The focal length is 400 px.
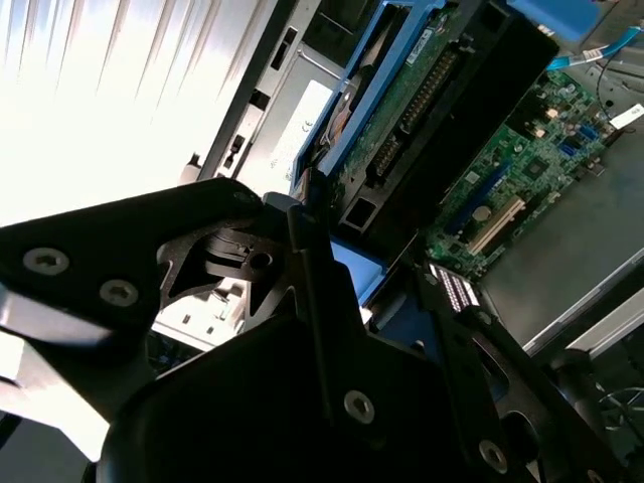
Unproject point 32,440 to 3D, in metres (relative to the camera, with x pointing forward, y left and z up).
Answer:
(1.100, 0.804, -0.561)

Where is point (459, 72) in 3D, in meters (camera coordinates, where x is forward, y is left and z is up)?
(0.108, -0.038, 0.046)

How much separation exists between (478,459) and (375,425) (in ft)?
0.066

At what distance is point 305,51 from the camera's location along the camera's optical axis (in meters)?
0.259

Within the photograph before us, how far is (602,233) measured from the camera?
384mm

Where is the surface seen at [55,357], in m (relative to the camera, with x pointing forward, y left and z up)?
(0.064, 0.043, -0.019)

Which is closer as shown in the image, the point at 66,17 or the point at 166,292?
the point at 166,292

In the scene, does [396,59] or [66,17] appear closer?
[396,59]

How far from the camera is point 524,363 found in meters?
0.109

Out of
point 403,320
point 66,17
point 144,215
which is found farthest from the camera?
point 66,17

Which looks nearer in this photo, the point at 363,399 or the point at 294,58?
the point at 363,399

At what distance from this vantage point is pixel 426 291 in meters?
0.122

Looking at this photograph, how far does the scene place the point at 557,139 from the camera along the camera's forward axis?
0.422 m

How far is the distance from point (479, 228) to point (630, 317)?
30.0cm

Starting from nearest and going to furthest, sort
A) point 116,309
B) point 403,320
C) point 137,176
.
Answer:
point 116,309
point 403,320
point 137,176

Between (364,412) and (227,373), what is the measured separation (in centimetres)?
2.4

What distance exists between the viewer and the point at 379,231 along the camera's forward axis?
0.133 meters

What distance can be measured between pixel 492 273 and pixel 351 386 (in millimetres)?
482

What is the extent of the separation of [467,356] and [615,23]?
396 mm

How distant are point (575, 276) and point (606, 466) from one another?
35.5cm

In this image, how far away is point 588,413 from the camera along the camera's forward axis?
558 millimetres

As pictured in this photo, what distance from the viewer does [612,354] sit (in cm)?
174.0

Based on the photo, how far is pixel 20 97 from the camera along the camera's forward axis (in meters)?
0.438
